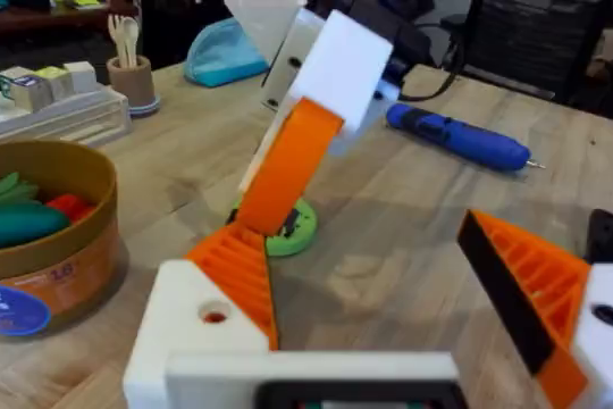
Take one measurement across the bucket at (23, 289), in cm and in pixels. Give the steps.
Actual span ~ 15.3 cm
Opposite edges: (8, 143), (16, 336)
Span in the image = sqrt((16 - 8)**2 + (336 - 143)**2) = 193 px
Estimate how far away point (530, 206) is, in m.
0.516
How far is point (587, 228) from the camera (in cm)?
48.6
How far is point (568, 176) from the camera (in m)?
0.587
